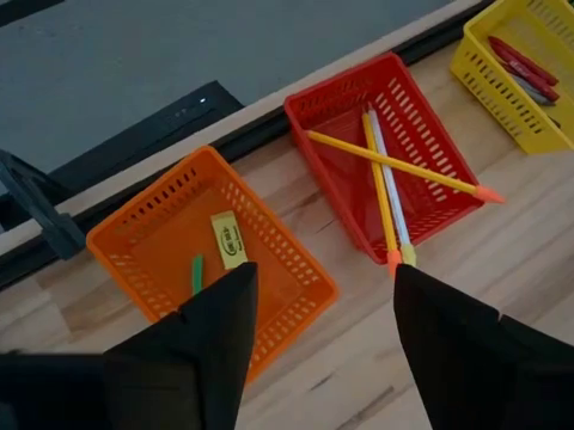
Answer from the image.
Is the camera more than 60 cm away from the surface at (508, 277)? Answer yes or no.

no

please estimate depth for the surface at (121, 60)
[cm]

121.3 cm

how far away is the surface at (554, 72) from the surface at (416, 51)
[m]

0.159 m

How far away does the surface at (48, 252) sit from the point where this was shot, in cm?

30.4 cm

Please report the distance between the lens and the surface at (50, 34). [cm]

120.0 cm

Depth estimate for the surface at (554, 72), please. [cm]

40.4 cm

